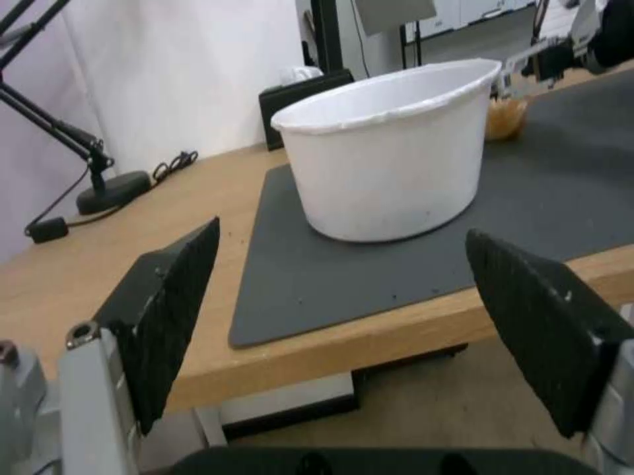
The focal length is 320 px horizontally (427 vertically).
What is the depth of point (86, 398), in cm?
6.2
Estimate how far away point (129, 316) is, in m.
0.078
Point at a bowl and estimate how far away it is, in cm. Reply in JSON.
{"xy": [389, 165], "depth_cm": 26.0}
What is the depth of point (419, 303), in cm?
23.3
